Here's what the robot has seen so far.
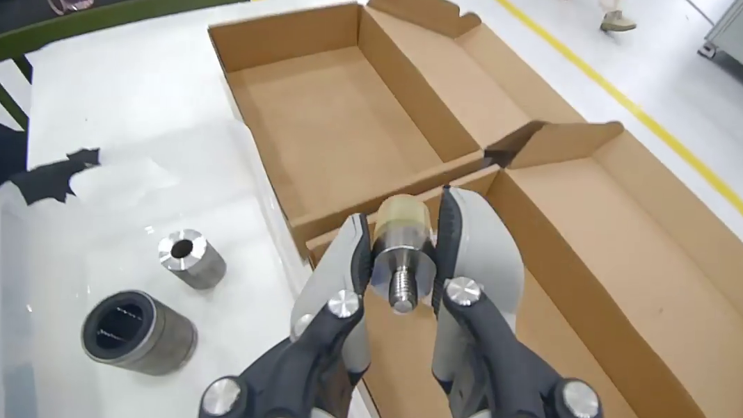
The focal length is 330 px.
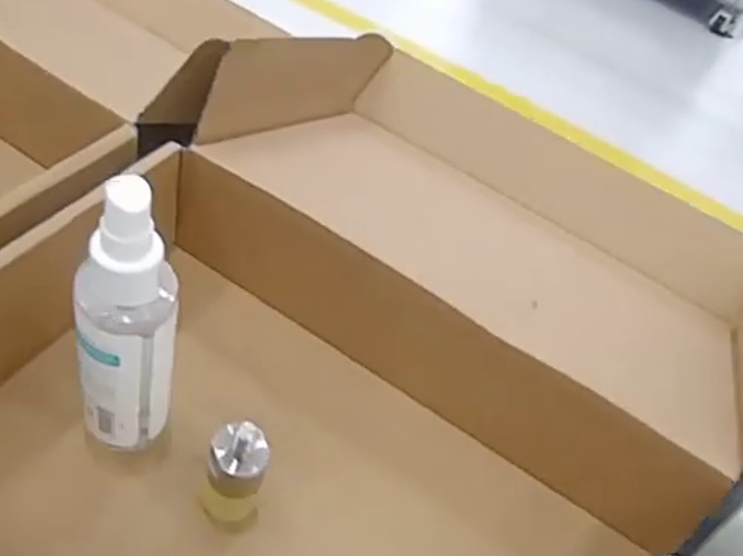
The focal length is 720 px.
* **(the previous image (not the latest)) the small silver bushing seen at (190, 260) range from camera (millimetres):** 272
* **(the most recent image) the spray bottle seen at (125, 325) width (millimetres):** 38
